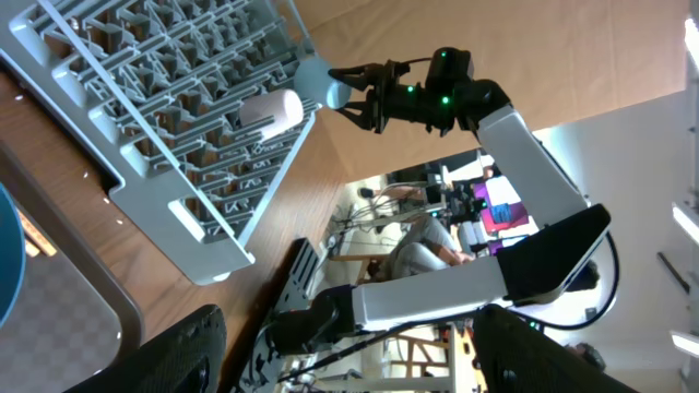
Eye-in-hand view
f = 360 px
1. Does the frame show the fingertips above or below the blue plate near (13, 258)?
below
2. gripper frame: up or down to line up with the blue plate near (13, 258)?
down
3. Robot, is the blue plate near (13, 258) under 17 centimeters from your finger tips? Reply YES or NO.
NO
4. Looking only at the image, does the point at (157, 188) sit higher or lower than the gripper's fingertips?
higher
